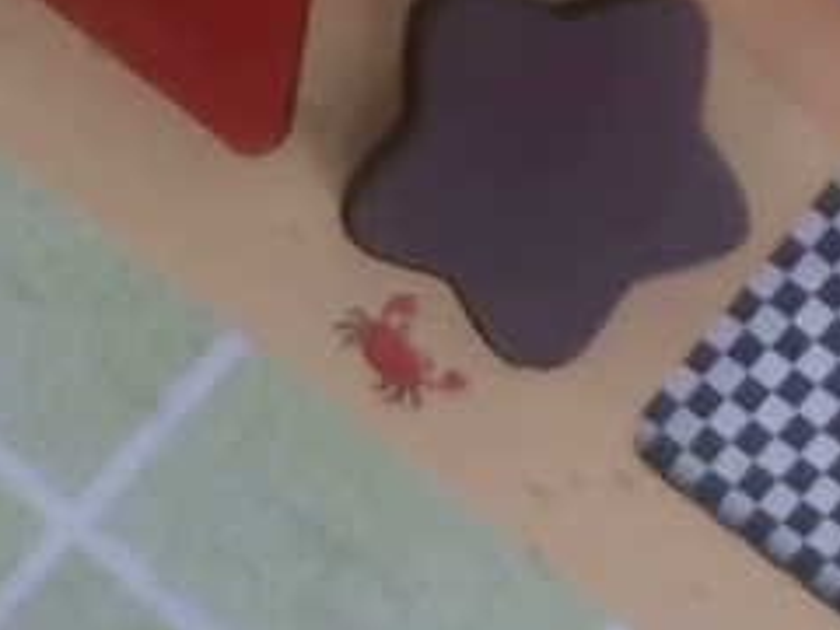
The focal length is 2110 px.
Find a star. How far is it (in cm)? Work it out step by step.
Position in the image: (551, 155)
Opposite edges: (355, 168), (733, 175)
Size in the image = √((733 − 355)² + (175 − 168)²) = 378 px
Physical size ≈ 3.7 cm
Depth = focal length × physical size / size in the image = 2110 × 3.7 / 378 = 20.7 cm
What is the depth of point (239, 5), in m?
0.200
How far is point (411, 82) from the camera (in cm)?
20.2
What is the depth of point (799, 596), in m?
0.216
